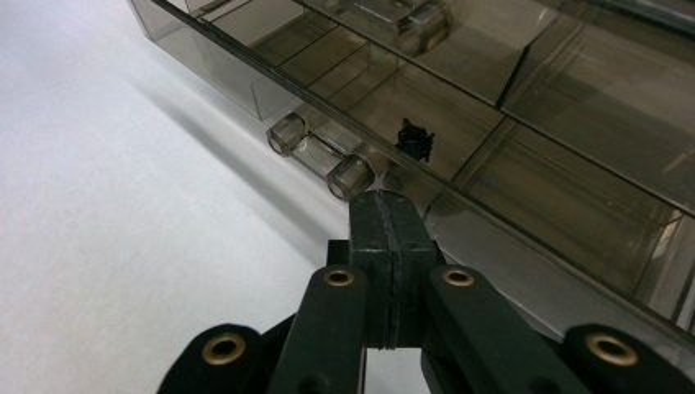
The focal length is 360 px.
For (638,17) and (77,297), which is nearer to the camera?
(638,17)

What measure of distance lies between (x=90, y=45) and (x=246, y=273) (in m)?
0.190

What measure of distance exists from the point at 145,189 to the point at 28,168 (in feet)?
0.201

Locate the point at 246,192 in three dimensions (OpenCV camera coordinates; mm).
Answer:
(-46, -2, 164)

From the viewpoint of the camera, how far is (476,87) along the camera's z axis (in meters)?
0.092

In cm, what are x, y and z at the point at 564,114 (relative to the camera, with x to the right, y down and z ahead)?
(5.0, -1.9, 8.1)

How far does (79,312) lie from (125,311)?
17 millimetres

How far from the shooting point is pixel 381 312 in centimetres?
7.8

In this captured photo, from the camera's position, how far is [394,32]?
86 mm

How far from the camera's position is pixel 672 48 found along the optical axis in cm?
6.1

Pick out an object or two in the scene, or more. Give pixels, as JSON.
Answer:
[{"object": "clear latch", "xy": [323, 155]}]

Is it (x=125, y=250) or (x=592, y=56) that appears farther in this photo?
(x=125, y=250)

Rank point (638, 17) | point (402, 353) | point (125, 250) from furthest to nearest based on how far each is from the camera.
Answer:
point (125, 250) > point (402, 353) > point (638, 17)

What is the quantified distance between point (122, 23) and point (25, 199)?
13.5cm

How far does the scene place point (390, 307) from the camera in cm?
7.8

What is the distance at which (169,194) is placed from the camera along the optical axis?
0.163 meters

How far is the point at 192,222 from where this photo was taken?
15.6 centimetres

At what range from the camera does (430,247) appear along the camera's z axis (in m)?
0.078
